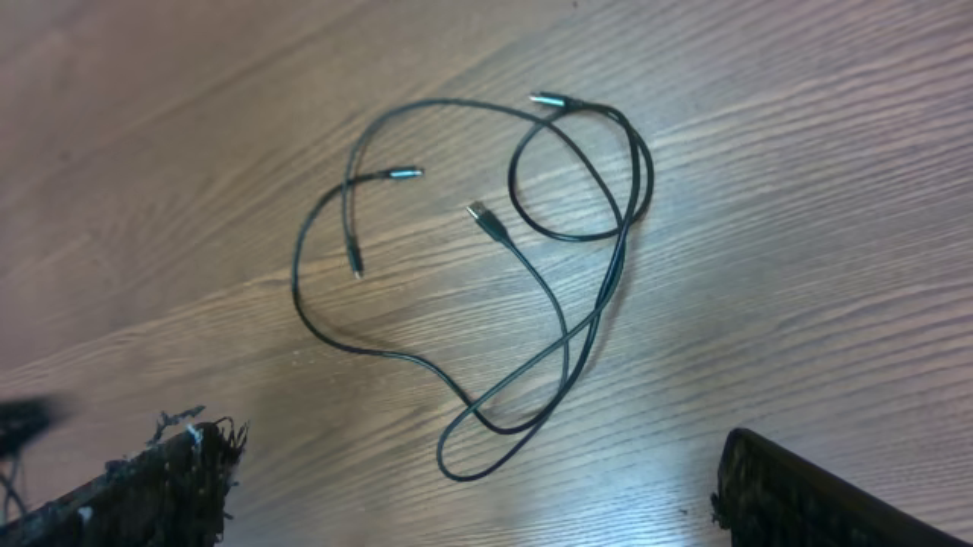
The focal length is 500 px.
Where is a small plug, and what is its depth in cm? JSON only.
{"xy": [481, 213], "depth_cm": 42.3}
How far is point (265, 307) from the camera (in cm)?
49.9
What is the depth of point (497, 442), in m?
0.431
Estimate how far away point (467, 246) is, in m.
0.437
